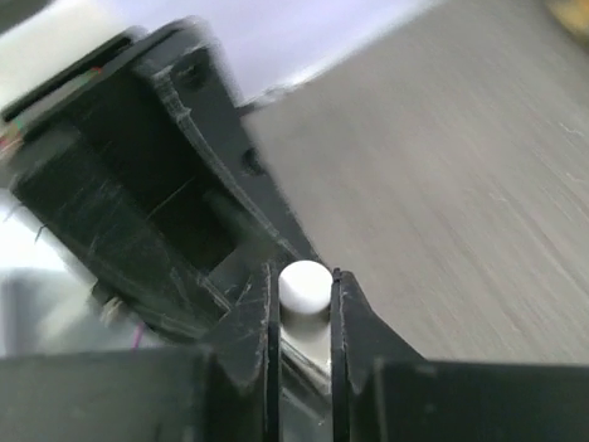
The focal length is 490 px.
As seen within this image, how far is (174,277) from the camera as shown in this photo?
0.148 meters

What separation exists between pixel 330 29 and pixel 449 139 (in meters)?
0.253

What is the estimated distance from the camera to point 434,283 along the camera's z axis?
456 millimetres

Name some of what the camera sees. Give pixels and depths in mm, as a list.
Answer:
- white cap (303, 286): 147 mm

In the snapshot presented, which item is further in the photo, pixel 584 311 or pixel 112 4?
pixel 112 4

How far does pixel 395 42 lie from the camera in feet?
1.942

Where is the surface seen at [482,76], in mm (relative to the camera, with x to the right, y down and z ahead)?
(206, -159, 528)

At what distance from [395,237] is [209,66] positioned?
1.221 feet

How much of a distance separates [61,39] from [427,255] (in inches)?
15.46

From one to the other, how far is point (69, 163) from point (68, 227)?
17 millimetres

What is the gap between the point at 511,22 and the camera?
1.779 ft

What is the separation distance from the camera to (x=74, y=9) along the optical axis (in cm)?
13.7

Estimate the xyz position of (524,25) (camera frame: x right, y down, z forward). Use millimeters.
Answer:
(257, -218, 534)

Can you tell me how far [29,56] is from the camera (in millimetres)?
135

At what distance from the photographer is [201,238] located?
0.187 meters

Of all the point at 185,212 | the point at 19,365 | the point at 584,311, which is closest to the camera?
the point at 19,365

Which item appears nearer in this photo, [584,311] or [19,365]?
[19,365]

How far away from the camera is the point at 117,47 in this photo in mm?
144
